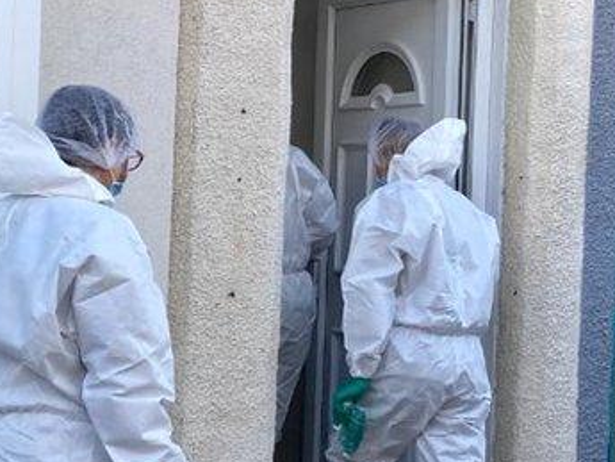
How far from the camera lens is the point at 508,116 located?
6.20 meters

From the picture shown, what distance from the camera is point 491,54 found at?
6.31 metres

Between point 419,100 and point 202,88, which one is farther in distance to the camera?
point 419,100

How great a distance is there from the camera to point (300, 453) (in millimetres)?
7238

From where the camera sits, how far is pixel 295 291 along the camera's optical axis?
668 centimetres

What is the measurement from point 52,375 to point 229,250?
1.52m

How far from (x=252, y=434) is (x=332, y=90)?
2.19m

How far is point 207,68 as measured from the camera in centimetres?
529

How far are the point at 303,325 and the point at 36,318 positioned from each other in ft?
9.77

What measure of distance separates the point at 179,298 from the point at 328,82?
84.9 inches

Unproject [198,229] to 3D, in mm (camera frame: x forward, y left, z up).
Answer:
(5272, 333, 5)

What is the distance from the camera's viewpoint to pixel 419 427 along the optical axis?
228 inches

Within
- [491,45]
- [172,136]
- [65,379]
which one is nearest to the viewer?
[65,379]

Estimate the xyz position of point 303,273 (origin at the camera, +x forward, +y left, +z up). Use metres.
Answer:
(6.74, 0.01, -0.17)

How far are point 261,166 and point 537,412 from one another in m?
1.46

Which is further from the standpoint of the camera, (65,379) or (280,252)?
(280,252)

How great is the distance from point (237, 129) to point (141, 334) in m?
1.60

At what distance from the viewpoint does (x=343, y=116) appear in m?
7.10

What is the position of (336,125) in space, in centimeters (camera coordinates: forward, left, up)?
(717, -12, 43)

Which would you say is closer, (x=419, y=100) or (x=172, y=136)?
(x=172, y=136)

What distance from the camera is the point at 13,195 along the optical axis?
4.08 meters

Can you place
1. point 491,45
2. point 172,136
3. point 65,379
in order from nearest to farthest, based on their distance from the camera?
point 65,379 < point 172,136 < point 491,45

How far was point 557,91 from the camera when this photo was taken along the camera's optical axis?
241 inches
